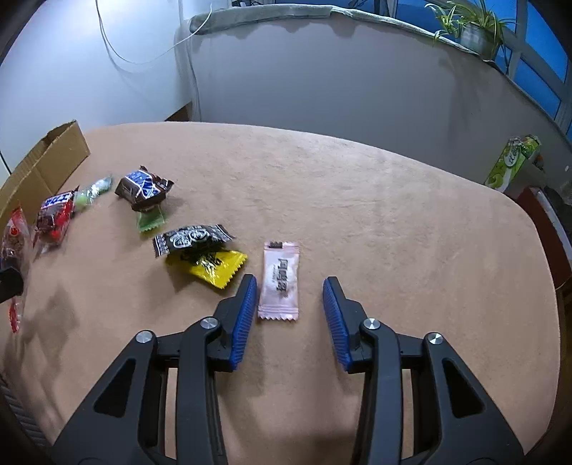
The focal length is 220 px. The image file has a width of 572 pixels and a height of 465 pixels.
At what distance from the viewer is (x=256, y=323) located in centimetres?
11.2

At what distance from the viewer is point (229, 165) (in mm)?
193

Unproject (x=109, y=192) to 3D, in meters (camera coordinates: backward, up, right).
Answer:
(-0.174, 0.036, -0.187)

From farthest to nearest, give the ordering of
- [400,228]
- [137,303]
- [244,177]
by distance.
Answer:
[244,177]
[400,228]
[137,303]

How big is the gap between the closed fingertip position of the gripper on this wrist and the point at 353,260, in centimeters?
4.5

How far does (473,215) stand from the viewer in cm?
16.6

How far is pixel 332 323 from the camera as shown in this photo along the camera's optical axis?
0.093 meters

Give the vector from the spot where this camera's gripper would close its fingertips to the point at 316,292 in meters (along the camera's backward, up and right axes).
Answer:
(0.005, -0.002, 0.016)

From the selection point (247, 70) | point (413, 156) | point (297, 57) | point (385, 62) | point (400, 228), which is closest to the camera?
point (400, 228)

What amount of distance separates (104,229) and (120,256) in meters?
0.043

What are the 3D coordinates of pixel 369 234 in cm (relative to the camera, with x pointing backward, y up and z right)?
(-15.0, -0.6, 5.9)

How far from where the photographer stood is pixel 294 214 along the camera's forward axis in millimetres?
160

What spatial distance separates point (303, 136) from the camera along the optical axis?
225 mm

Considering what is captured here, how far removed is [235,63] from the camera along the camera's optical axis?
1.686ft

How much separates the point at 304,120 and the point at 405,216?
56.0 cm

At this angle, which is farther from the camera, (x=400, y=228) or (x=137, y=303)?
(x=400, y=228)

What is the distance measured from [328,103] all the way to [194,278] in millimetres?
605

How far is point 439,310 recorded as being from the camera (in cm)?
11.4

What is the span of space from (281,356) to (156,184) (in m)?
0.152

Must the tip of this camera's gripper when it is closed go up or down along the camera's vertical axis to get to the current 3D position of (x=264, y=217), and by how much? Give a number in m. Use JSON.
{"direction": "up", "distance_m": 0.043}

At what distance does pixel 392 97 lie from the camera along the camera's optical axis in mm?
486

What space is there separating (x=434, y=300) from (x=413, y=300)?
18 millimetres

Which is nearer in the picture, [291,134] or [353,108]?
[291,134]

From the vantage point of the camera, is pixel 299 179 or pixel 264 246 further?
pixel 299 179

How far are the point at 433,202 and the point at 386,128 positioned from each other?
49.9 centimetres

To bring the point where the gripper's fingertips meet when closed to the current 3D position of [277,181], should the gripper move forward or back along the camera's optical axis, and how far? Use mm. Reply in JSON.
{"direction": "forward", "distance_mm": 52}

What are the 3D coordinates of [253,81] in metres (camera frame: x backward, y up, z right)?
(-0.553, 0.434, -0.101)
